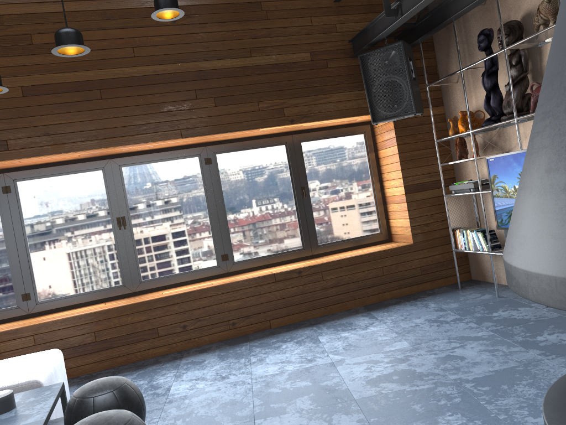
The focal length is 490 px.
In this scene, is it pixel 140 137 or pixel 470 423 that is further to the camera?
pixel 140 137

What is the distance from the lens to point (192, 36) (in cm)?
467

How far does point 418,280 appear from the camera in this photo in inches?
208

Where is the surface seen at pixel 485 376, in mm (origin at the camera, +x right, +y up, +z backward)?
(1199, -976, -2901)

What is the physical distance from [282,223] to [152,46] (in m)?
2.21

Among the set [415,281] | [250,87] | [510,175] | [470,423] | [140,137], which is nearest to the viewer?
[470,423]

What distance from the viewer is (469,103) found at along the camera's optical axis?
502 cm

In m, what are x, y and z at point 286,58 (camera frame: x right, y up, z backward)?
(0.03, 1.54, -4.93)

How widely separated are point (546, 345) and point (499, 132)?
222cm

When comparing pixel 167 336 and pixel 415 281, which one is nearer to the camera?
pixel 167 336

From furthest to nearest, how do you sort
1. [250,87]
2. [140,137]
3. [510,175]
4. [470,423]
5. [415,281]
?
1. [415,281]
2. [250,87]
3. [140,137]
4. [510,175]
5. [470,423]

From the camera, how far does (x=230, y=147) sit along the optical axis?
520cm

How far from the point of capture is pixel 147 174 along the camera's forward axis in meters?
4.98

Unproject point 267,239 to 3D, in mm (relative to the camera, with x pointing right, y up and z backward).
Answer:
(-171, -302, -5313)

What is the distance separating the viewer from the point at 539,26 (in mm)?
3820

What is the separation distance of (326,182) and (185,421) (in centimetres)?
319

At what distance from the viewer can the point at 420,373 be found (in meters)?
3.10

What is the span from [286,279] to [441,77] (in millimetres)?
2788

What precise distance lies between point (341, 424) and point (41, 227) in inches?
137

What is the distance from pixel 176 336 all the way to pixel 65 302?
1145 mm

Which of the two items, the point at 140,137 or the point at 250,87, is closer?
the point at 140,137

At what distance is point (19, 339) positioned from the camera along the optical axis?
4196 millimetres

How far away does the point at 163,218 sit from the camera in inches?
197
